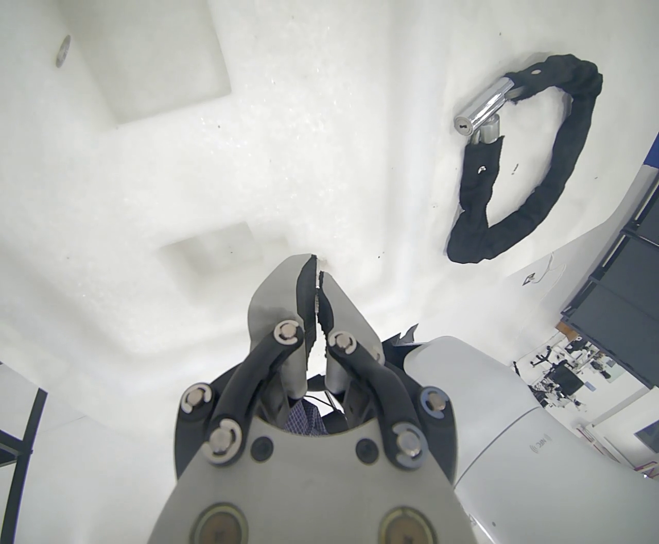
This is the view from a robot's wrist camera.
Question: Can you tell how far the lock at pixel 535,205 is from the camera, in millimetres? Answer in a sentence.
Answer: I'd say 291 millimetres.

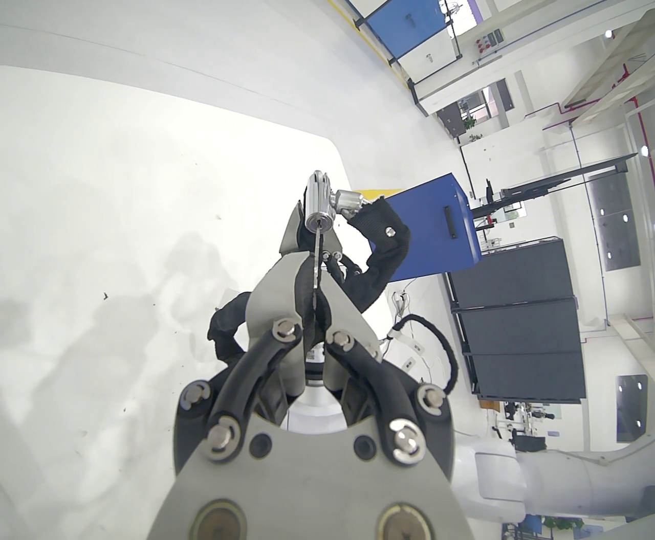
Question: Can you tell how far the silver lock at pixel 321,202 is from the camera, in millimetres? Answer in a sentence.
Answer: I'd say 161 millimetres.

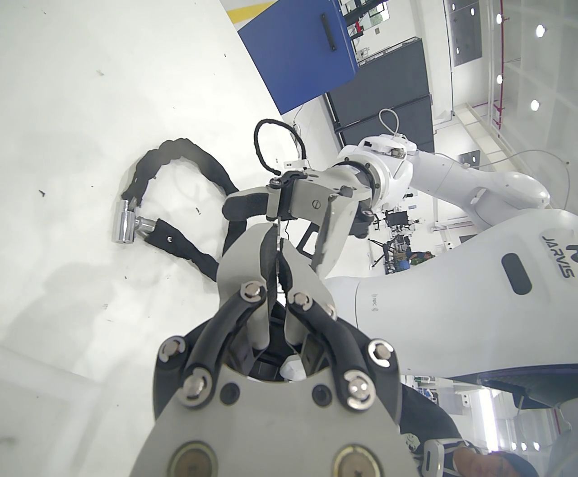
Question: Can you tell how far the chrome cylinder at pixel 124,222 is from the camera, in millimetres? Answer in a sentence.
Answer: I'd say 234 millimetres.

